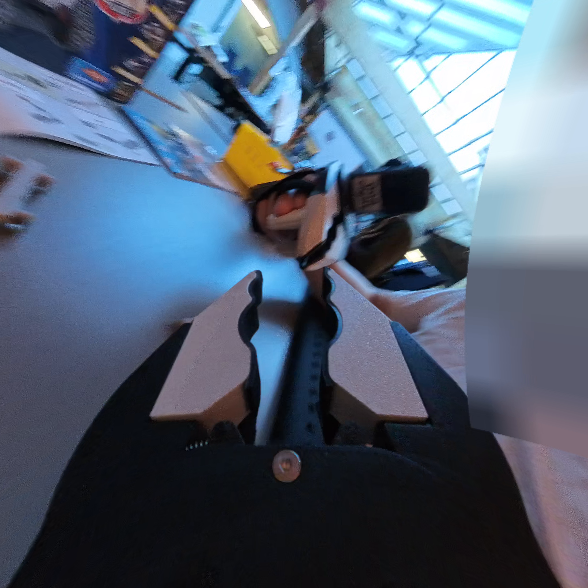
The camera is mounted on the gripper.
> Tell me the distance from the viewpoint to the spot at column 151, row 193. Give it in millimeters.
295 mm, roughly.
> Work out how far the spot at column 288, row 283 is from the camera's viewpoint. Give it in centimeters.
The camera is 46.1 cm from the spot at column 288, row 283.
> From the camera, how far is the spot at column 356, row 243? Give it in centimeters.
Maybe 116.1 cm.
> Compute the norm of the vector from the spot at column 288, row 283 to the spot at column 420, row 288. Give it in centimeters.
About 99.2 cm apart.
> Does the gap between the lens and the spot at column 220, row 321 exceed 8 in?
No.
